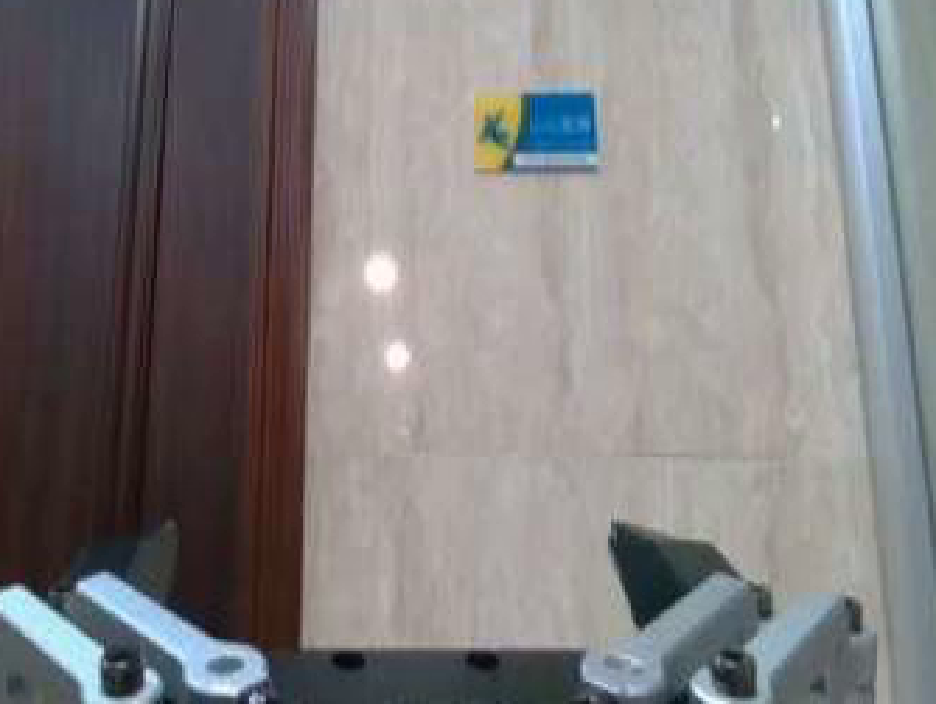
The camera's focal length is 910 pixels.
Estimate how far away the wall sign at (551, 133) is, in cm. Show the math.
Actual size ≈ 11.2 cm
Edge pixels: (475, 133), (595, 133)
Size in pixels = 595 - 475 = 120 px
Depth = focal length × actual size / size in pixels = 910 × 11.2 / 120 = 84.9 cm
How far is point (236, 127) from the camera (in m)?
0.977
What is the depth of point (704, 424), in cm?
77.1
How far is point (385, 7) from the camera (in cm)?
89.4
